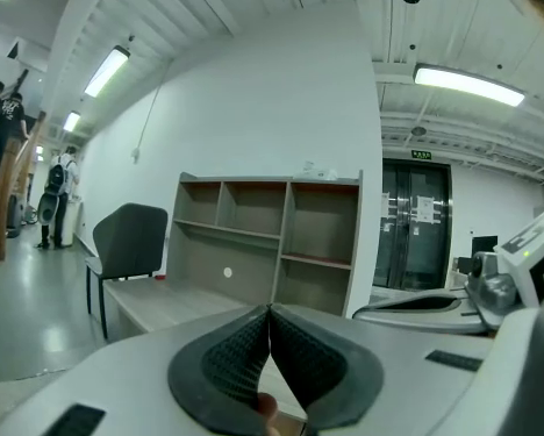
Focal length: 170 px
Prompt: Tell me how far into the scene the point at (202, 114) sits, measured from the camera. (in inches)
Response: 41.3 inches

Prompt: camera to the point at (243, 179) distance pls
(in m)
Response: 0.714 metres

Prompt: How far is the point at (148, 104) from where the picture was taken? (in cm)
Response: 145.5 centimetres

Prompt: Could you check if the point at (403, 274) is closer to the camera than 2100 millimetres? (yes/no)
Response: no

